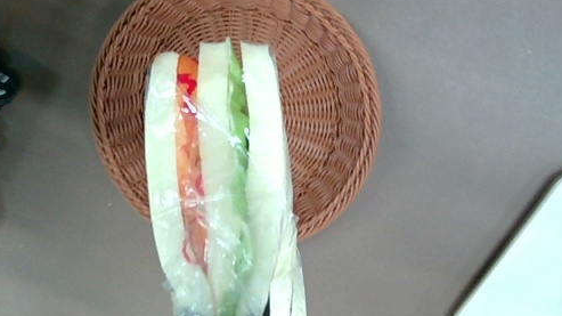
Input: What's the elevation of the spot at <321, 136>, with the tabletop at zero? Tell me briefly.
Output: The spot at <321, 136> is 15mm above the tabletop.
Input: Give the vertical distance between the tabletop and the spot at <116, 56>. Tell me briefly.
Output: The spot at <116, 56> is 47mm above the tabletop.
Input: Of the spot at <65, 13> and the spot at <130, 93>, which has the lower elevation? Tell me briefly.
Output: The one that's lower is the spot at <65, 13>.
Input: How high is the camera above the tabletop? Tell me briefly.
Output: The camera is 483mm above the tabletop.
